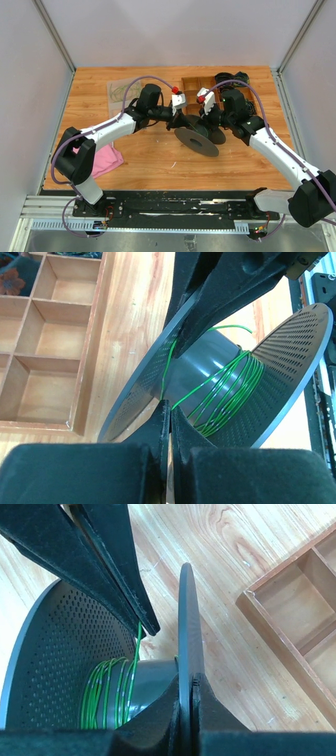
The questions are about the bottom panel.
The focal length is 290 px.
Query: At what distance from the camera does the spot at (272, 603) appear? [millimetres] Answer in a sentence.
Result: Along the camera's viewing axis, the spot at (272, 603) is 327 millimetres out.
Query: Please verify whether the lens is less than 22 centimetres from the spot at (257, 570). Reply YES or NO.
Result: NO
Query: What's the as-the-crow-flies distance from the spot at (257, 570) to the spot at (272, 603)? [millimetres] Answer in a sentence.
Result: The spot at (257, 570) and the spot at (272, 603) sit about 43 millimetres from each other.
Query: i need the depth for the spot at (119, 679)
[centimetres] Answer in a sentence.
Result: From the viewpoint of this photo, the spot at (119, 679) is 16.9 centimetres away.
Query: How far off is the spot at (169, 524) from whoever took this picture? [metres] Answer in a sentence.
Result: From where the picture was taken, the spot at (169, 524) is about 0.354 metres away.
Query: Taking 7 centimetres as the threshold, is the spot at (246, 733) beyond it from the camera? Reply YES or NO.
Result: NO
